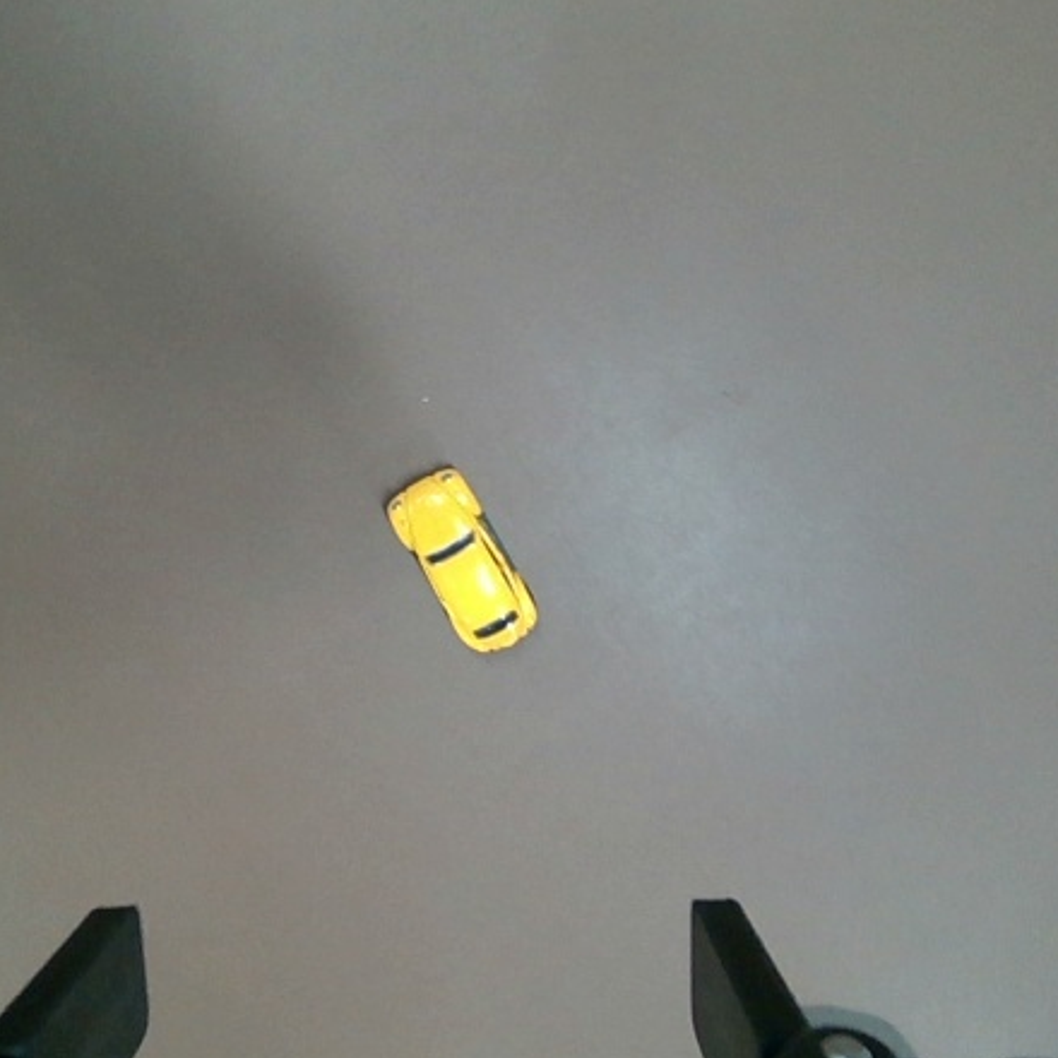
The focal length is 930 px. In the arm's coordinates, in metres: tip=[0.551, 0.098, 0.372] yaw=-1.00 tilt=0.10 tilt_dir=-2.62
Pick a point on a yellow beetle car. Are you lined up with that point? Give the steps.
Yellow beetle car: pixel (436, 513)
Going straight down, the gripper lands at: (457, 553)
Gap right in the image ≈ -0.010 m
Gap up in the image ≈ 0.021 m
Image right, in the arm's axes = (cos(yaw), sin(yaw)) = (cos(-1.00), sin(-1.00)) = (0.540, -0.841)
Image up, in the arm's axes = (-sin(yaw), cos(yaw)) = (0.841, 0.540)
Move = gap right · image right + gap up · image up = -0.010 · (0.540, -0.841) + 0.021 · (0.841, 0.540) = (0.012, 0.020) m
New position = tip + move = (0.551, 0.098) + (0.012, 0.020) = (0.563, 0.118) m
Distance to move = √(0.012² + 0.020²) = 0.023 m
Lined up (within 0.02 m)? 0.023 ≥ 0.02, so no
